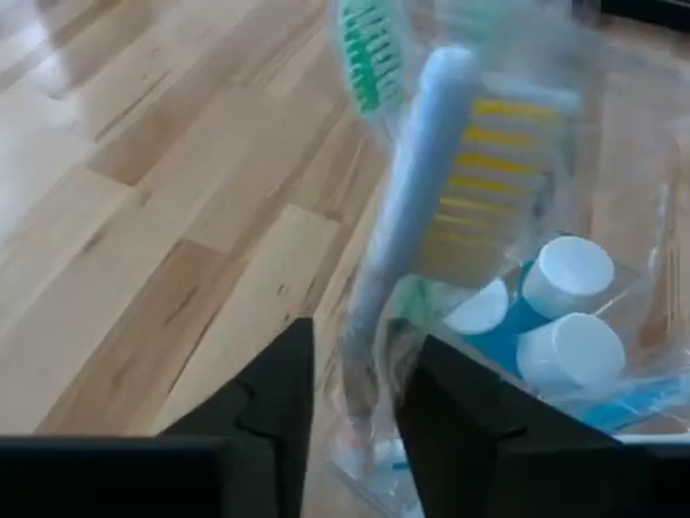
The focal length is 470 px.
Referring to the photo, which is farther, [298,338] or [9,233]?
[9,233]

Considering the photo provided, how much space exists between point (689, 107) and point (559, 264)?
1.065 feet

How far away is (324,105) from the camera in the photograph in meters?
0.336

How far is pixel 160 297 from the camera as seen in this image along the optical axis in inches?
9.22

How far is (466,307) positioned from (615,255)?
7.38 inches

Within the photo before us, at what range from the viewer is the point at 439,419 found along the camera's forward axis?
0.239 ft

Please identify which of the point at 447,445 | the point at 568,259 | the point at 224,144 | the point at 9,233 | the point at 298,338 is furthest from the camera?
the point at 224,144

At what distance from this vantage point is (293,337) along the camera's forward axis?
0.299 feet

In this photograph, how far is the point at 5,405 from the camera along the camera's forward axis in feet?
0.636

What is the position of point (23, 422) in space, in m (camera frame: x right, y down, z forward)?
(-0.141, 0.072, 0.191)

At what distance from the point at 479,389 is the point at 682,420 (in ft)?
0.736

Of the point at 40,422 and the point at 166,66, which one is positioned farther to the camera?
the point at 166,66

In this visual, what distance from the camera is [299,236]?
0.878 feet

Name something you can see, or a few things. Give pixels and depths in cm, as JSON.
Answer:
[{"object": "wrapped toothbrush", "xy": [417, 216], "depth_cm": 7.3}]

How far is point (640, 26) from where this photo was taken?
452 mm

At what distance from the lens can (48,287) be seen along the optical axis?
0.228 meters

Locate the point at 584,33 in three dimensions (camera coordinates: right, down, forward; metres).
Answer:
(0.212, -0.201, 0.433)

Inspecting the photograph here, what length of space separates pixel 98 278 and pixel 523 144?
9.04 inches
